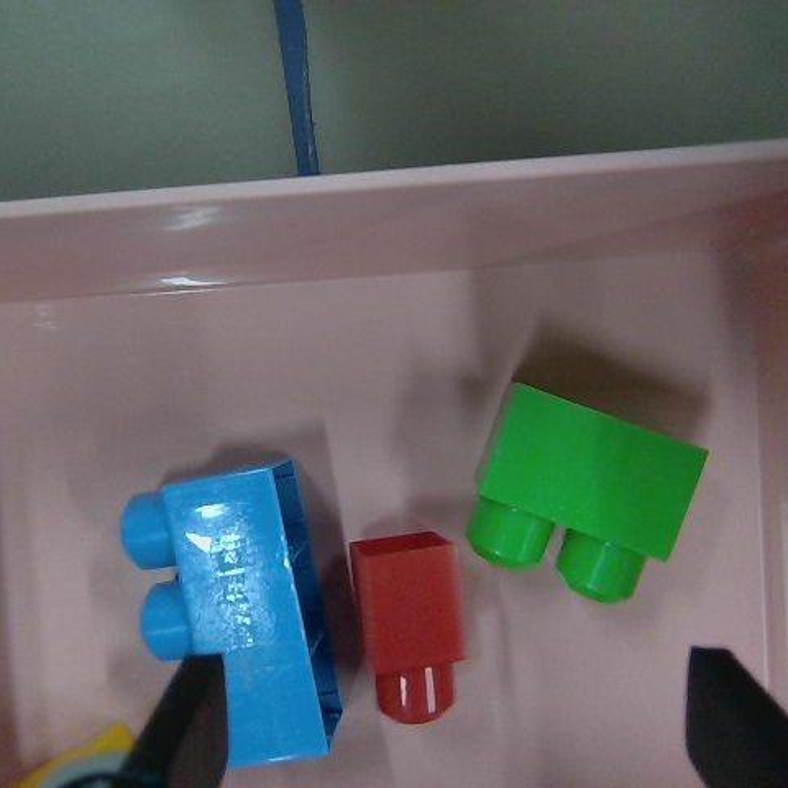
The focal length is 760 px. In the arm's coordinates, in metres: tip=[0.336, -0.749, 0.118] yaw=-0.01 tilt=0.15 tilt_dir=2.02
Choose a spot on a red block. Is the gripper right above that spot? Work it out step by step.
Red block: at (409, 621)
Going straight down, the gripper lands at: (452, 581)
Offset right in the picture ≈ -0.014 m
Offset up in the picture ≈ -0.012 m
Picture right, in the arm's axes = (cos(yaw), sin(yaw)) = (cos(-0.01), sin(-0.01)) = (1.000, -0.010)
Picture up, in the arm's axes = (-sin(yaw), cos(yaw)) = (0.010, 1.000)
Move = offset right × picture right + offset up × picture up = -0.014 × (1.000, -0.010) + (-0.012) × (0.010, 1.000) = (-0.014, -0.012) m
Target = tip + move = (0.336, -0.749) + (-0.014, -0.012) = (0.322, -0.761) m
Length of the move = √((-0.014)² + (-0.012)²) = 0.018 m
Lined up (within 0.02 m)? 0.018 < 0.02, so yes
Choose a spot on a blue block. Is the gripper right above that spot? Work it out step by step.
Blue block: at (248, 618)
Going straight down, the gripper lands at: (452, 581)
Offset right in the picture ≈ -0.066 m
Offset up in the picture ≈ -0.010 m
Picture right, in the arm's axes = (cos(yaw), sin(yaw)) = (cos(-0.01), sin(-0.01)) = (1.000, -0.010)
Picture up, in the arm's axes = (-sin(yaw), cos(yaw)) = (0.010, 1.000)
Move = offset right × picture right + offset up × picture up = -0.066 × (1.000, -0.010) + (-0.010) × (0.010, 1.000) = (-0.066, -0.009) m
Target = tip + move = (0.336, -0.749) + (-0.066, -0.009) = (0.270, -0.758) m
Length of the move = √((-0.066)² + (-0.009)²) = 0.067 m
Lined up (within 0.02 m)? 0.067 ≥ 0.02, so no
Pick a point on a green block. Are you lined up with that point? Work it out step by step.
Green block: at (588, 490)
Going straight down, the gripper lands at: (452, 581)
Offset right in the picture ≈ 0.043 m
Offset up in the picture ≈ 0.028 m
Picture right, in the arm's axes = (cos(yaw), sin(yaw)) = (cos(-0.01), sin(-0.01)) = (1.000, -0.010)
Picture up, in the arm's axes = (-sin(yaw), cos(yaw)) = (0.010, 1.000)
Move = offset right × picture right + offset up × picture up = 0.043 × (1.000, -0.010) + 0.028 × (0.010, 1.000) = (0.043, 0.028) m
Target = tip + move = (0.336, -0.749) + (0.043, 0.028) = (0.379, -0.721) m
Length of the move = √(0.043² + 0.028²) = 0.051 m
Lined up (within 0.02 m)? 0.051 ≥ 0.02, so no
